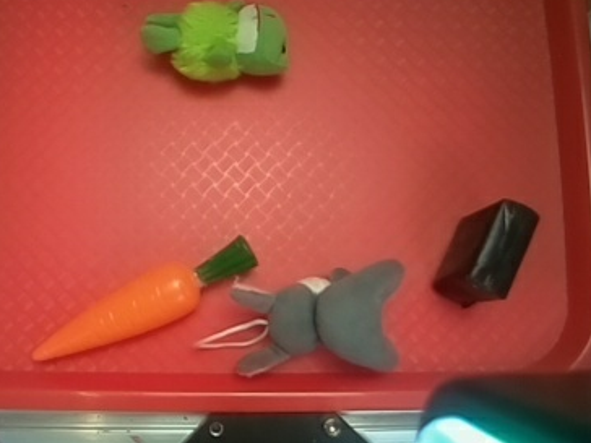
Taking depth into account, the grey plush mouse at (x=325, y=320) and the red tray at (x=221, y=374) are 6.9 centimetres apart.
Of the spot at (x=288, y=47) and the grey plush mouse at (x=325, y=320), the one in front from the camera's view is the grey plush mouse at (x=325, y=320).
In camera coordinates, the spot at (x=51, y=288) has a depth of 27.5 centimetres.
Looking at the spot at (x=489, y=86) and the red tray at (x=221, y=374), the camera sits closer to the red tray at (x=221, y=374).
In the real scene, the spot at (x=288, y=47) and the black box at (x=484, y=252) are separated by 15.7 centimetres, point to point.
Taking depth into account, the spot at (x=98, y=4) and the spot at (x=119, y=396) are 22.2 centimetres apart.
